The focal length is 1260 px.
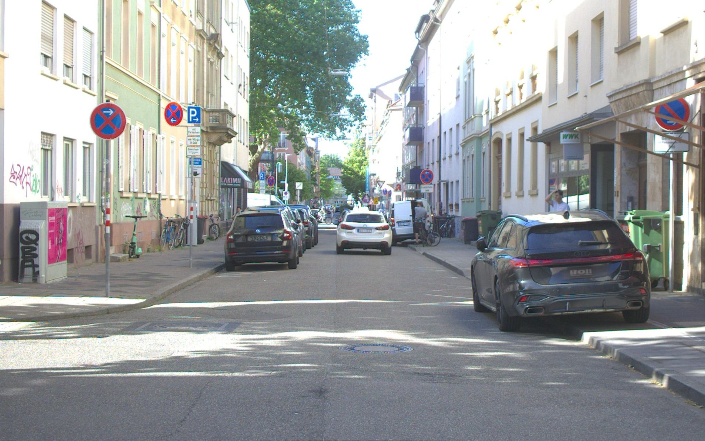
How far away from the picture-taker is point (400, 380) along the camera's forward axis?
10.9 metres

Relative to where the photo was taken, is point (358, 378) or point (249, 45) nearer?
point (358, 378)

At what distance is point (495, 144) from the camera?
50.5 meters

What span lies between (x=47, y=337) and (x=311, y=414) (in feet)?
18.6

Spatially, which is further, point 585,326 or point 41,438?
point 585,326

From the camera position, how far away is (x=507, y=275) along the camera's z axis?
16.0 m

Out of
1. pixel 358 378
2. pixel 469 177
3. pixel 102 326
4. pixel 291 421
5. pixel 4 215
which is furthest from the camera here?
pixel 469 177

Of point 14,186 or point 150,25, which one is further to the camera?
point 150,25

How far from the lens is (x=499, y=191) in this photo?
49018mm

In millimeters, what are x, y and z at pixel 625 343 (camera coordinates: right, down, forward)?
(2980, 1370, 13600)

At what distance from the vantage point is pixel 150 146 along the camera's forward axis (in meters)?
37.4

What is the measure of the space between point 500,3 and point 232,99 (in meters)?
16.4

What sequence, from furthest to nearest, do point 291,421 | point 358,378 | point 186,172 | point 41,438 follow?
point 186,172 → point 358,378 → point 291,421 → point 41,438

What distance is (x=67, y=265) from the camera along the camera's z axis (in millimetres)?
23716

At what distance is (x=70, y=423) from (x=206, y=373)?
8.32ft

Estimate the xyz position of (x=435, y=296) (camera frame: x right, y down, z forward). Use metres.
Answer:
(1.45, 1.35, 21.35)

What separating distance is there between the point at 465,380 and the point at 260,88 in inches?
2712

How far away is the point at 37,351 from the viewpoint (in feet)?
41.5

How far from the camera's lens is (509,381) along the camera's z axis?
438 inches

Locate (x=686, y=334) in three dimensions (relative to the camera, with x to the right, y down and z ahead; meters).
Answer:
(3.83, 1.34, 14.33)

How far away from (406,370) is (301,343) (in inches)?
84.9

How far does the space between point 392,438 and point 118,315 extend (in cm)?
963

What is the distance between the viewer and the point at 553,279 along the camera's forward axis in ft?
48.3
